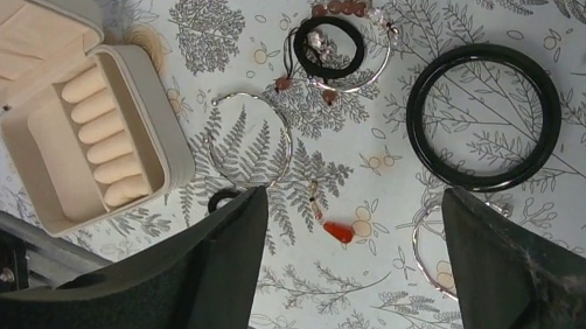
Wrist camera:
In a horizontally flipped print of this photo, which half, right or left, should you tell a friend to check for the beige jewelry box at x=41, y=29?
right
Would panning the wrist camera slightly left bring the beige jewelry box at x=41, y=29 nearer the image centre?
yes
